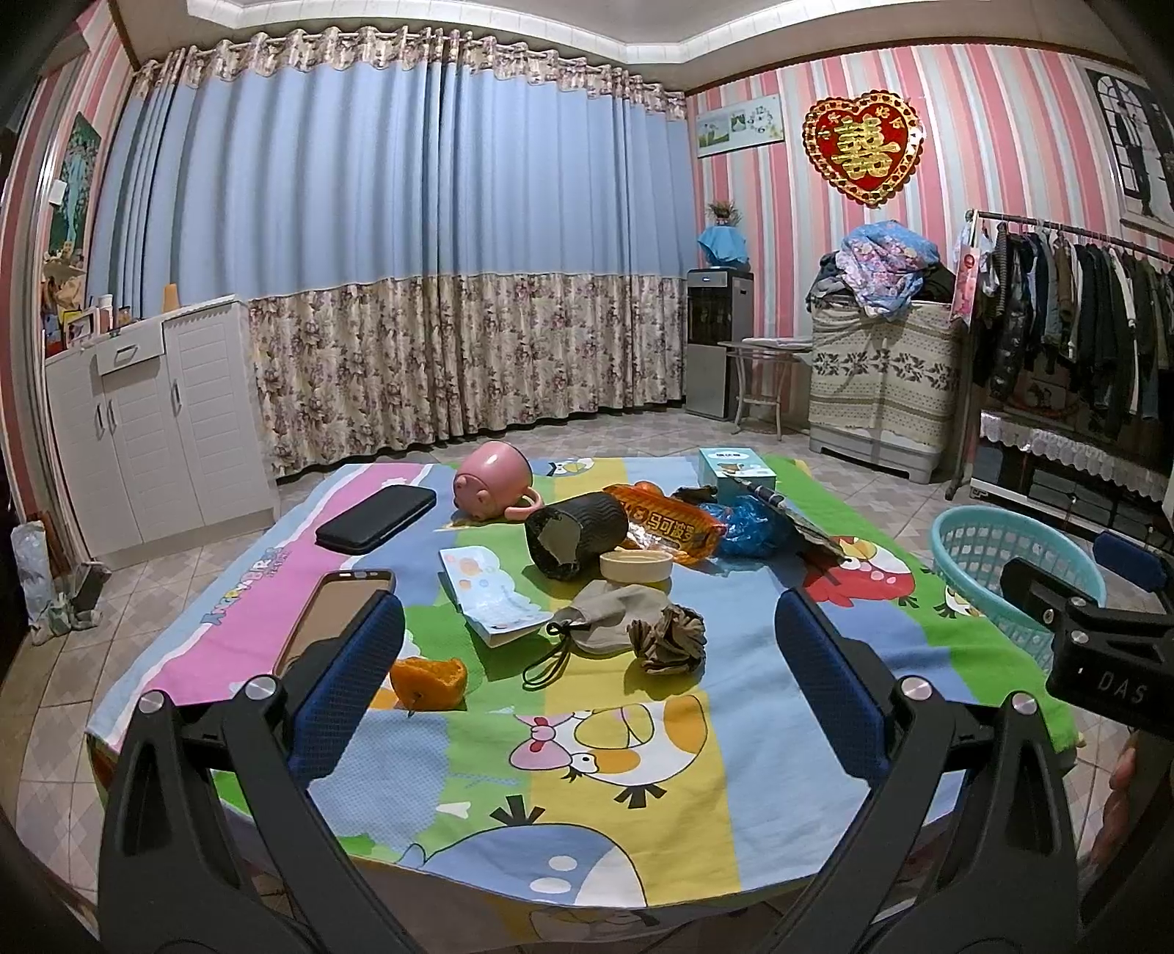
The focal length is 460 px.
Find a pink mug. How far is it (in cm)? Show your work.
Pixel: (495, 475)
Endpoints: (454, 499), (531, 472)
Apparent size = sqrt((531 - 454)^2 + (499 - 472)^2) = 82 px
Real size: about 9.4 cm
Depth = focal length * real size / apparent size = 460 * 9.4 / 82 = 52.7 cm
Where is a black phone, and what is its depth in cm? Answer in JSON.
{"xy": [376, 518], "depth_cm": 47.0}
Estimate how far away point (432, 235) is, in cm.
214.4
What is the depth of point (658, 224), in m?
2.92
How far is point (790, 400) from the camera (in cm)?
269.0
